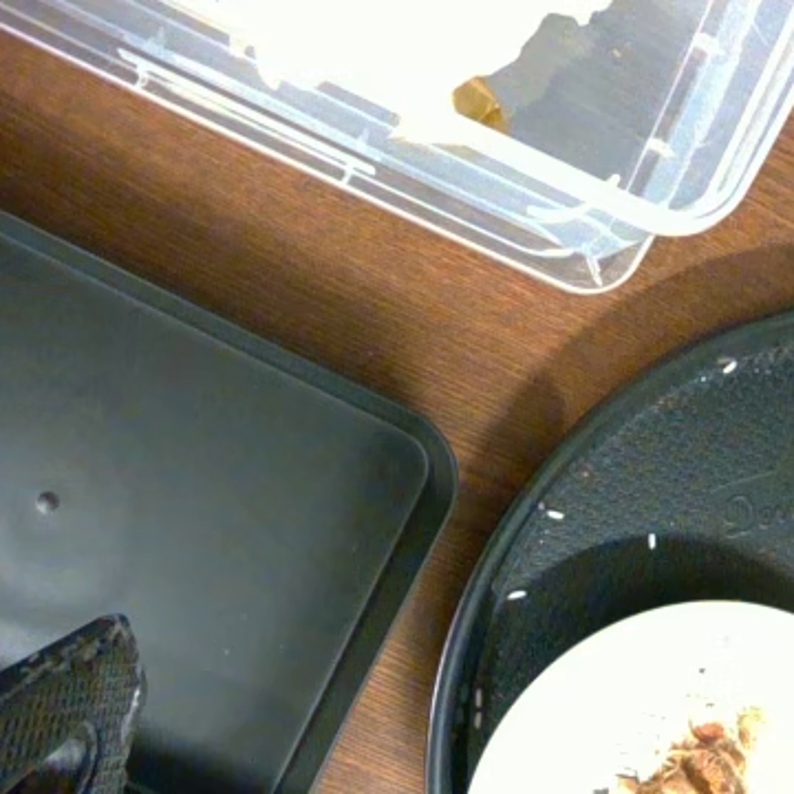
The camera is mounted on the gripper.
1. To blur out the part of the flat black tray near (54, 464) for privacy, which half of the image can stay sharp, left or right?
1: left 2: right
2
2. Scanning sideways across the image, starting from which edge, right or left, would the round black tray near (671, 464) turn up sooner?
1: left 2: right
2
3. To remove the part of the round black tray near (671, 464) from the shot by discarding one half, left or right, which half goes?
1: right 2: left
1
